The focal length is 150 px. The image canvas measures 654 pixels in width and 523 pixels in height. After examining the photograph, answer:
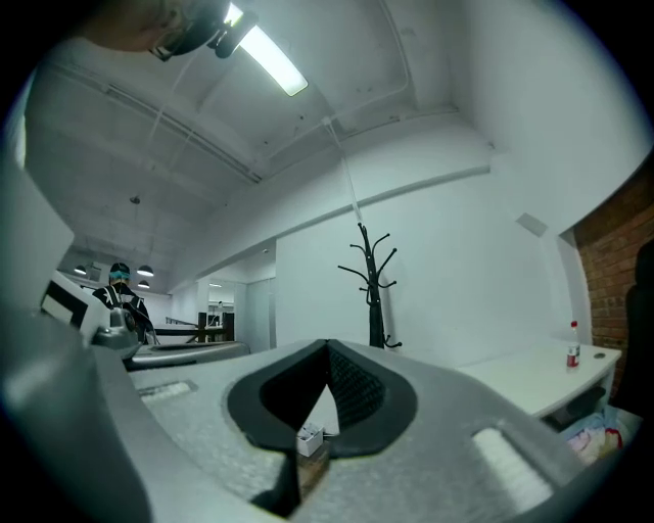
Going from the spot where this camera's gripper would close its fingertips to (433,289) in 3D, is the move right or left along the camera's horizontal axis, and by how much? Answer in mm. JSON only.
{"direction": "right", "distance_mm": 761}

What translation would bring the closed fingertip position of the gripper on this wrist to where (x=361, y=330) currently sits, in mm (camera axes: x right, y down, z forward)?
(272, 494, 1035)

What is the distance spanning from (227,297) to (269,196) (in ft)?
14.307

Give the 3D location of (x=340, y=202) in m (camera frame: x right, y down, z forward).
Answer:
(0.135, -0.597, 1.515)

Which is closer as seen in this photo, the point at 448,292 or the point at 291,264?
the point at 448,292

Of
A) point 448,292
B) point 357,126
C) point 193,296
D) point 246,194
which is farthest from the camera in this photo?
point 193,296

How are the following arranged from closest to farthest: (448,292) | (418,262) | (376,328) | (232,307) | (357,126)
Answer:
(376,328), (448,292), (418,262), (357,126), (232,307)

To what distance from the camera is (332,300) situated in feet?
4.378

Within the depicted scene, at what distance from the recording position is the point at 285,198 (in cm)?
200.9

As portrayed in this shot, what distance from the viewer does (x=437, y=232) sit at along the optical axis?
103.5 cm

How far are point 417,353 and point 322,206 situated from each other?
5.238ft

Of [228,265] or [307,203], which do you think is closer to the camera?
[307,203]

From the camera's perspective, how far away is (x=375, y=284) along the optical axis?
0.869 meters

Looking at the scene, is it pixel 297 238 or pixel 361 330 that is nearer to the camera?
pixel 361 330

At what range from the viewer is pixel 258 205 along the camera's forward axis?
2357 mm

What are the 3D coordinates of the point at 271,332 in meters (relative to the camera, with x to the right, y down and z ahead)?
(-1.667, 2.118, 4.192)

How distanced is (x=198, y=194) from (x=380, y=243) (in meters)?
4.071

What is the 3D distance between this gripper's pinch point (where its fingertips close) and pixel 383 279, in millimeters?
1156

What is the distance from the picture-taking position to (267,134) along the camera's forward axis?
185.2cm

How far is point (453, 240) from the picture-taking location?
37.94 inches

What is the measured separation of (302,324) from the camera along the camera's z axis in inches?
55.92

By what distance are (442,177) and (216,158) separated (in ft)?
10.060

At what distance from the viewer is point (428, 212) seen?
43.42 inches

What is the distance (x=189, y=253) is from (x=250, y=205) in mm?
3693

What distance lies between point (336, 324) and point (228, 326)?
2.026 m

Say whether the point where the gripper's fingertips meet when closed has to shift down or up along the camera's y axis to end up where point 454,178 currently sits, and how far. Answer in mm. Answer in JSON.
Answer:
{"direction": "up", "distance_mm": 781}

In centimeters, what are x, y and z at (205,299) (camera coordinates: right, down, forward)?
(-386.4, 123.0, 408.8)
